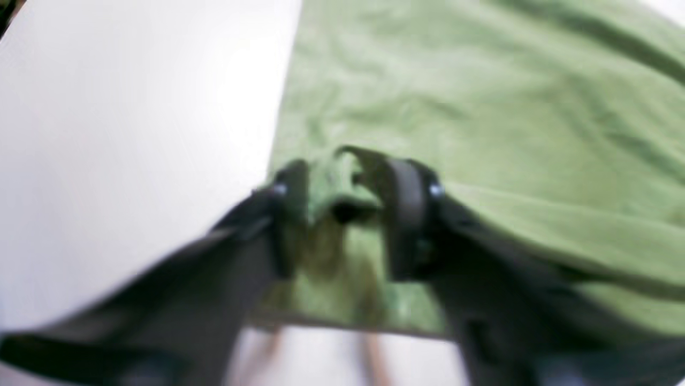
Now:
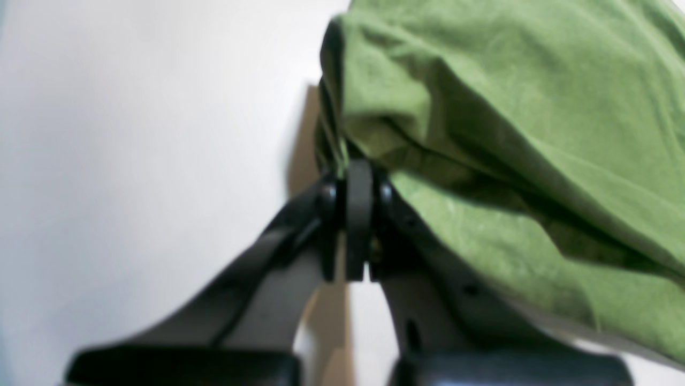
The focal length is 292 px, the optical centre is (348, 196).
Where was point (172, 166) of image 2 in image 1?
[132, 261]
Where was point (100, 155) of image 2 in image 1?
[76, 264]
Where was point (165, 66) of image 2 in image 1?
[118, 179]
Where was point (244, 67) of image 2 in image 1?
[181, 165]
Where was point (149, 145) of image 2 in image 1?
[112, 247]
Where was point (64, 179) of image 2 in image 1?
[50, 289]
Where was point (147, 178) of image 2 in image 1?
[113, 275]
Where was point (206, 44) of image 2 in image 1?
[149, 153]
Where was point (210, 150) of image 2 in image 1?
[160, 241]
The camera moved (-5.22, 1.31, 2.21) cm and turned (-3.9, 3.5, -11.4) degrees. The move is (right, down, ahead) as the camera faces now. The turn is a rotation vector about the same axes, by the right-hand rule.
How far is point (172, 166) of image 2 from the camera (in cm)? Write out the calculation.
Match in image 1: (132, 261)
Lens distortion: small
Without the rotation = (132, 261) rotated by (3.9, -3.5, 11.4) degrees = (98, 196)
Parallax in x = 98 - 172 = -74 px
Pixels from centre = 98 - 348 = -250 px
Depth = (focal length * move right - pixels from centre * move ahead) / parallax = (292 * (-5.22) - (-250) * 2.21) / (-74) = (-1524.24 - (-552.5)) / (-74) = -971.74 / (-74) = 13.1 cm
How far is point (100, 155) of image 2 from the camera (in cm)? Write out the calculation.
Match in image 1: (76, 264)
Lens distortion: small
Without the rotation = (76, 264) rotated by (3.9, -3.5, 11.4) degrees = (36, 187)
Parallax in x = 36 - 100 = -64 px
Pixels from centre = 36 - 348 = -312 px
Depth = (focal length * move right - pixels from centre * move ahead) / parallax = (292 * (-5.22) - (-312) * 2.21) / (-64) = (-1524.24 - (-689.52)) / (-64) = -834.72 / (-64) = 13.0 cm
